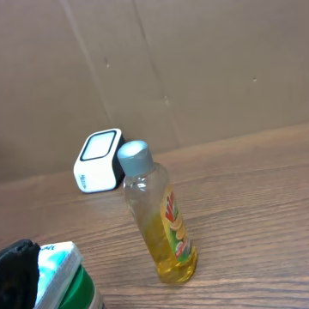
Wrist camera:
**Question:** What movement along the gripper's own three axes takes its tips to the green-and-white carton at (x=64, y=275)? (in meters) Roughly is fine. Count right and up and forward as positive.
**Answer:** -0.10, -0.12, +0.10

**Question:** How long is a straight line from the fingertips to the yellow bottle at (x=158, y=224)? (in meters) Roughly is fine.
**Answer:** 0.20

